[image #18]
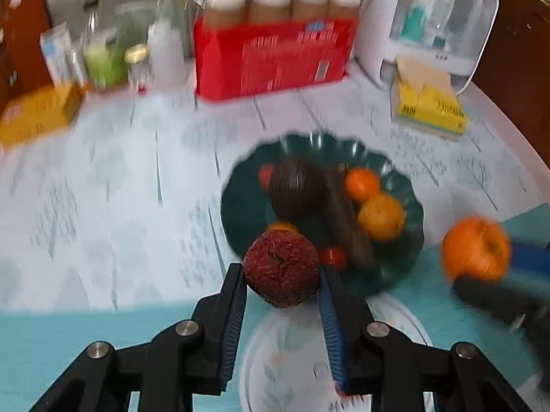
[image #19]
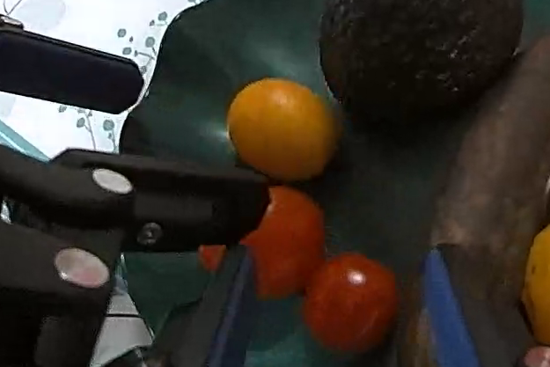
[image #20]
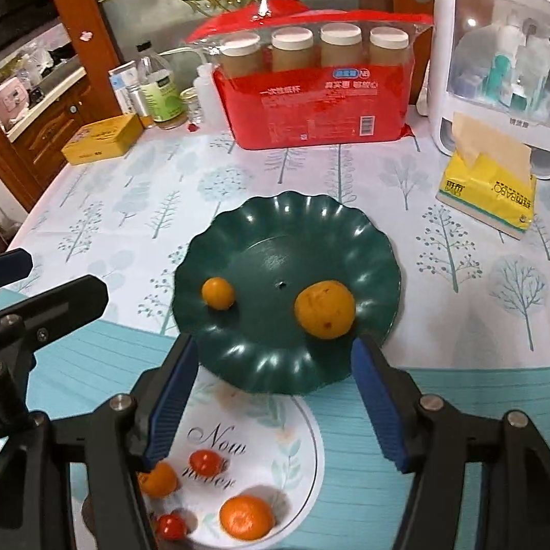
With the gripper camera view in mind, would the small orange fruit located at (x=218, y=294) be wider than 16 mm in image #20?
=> Yep.
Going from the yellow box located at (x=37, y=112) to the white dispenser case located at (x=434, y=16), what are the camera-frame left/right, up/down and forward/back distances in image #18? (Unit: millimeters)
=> 746 to the right, 214 up, 68 forward
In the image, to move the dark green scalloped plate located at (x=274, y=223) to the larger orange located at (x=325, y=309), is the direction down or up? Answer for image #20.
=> down
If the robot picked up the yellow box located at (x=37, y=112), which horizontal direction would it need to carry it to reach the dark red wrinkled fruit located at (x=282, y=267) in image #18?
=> right
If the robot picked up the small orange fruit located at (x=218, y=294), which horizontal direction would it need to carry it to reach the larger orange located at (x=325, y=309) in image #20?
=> right
